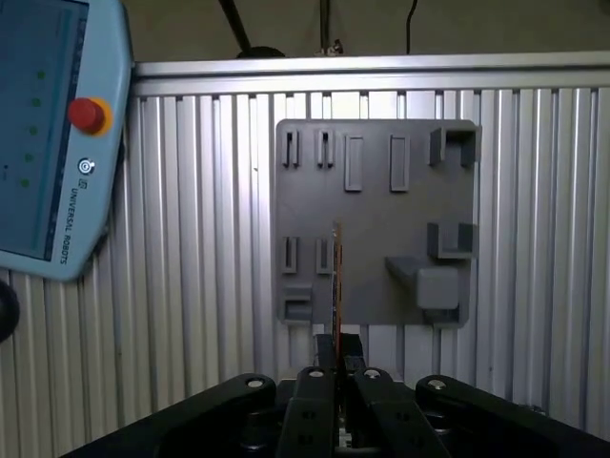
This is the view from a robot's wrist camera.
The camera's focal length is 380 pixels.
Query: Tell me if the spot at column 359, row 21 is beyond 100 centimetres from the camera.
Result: Yes
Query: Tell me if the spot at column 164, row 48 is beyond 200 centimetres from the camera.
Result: No
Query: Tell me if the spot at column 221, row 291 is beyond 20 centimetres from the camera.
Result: Yes
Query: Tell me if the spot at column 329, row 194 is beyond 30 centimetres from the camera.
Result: Yes
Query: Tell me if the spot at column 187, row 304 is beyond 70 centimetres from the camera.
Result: No
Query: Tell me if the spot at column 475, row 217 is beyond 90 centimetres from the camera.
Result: No
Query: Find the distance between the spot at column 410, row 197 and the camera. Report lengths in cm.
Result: Roughly 39.3 centimetres
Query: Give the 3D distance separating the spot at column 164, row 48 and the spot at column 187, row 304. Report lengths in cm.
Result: Roughly 115.2 centimetres
